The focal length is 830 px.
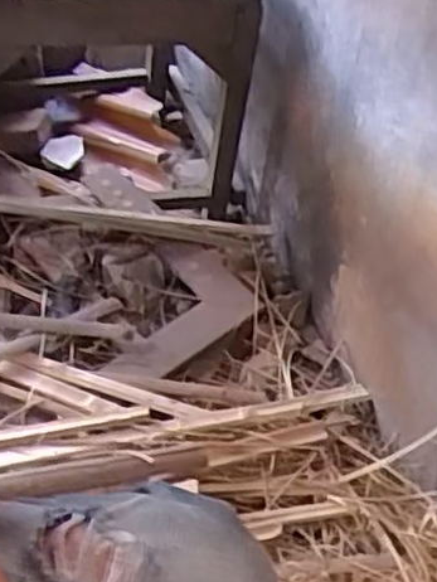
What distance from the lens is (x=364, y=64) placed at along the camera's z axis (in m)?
1.038

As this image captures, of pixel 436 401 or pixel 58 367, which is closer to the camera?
pixel 436 401

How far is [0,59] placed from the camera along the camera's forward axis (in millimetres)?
1169

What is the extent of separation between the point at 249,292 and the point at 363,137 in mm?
318

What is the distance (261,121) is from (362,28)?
404 millimetres

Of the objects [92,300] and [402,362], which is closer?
[402,362]

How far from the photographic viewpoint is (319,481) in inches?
41.34

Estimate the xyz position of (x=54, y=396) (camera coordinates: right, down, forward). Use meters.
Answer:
(-0.217, 0.140, 1.109)

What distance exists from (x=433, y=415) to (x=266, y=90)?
0.630 meters

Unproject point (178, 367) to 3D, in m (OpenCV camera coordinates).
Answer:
(-0.057, 0.108, 1.176)

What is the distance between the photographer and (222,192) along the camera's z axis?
1.417 m

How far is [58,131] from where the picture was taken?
65.06 inches

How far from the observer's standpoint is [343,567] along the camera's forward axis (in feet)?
3.114

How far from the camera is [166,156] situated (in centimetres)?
159.7

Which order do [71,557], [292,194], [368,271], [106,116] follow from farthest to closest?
[106,116], [292,194], [368,271], [71,557]

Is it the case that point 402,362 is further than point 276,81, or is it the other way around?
point 276,81

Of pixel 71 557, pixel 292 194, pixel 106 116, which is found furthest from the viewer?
pixel 106 116

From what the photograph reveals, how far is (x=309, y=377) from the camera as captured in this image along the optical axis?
122.6cm

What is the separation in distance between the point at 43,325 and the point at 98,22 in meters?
0.434

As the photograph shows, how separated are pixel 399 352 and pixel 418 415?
89 mm

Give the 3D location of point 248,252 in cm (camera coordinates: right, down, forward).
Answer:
(5.0, -6.3, 135.8)

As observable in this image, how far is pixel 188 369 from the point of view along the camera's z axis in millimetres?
1177

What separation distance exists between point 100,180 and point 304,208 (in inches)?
14.50
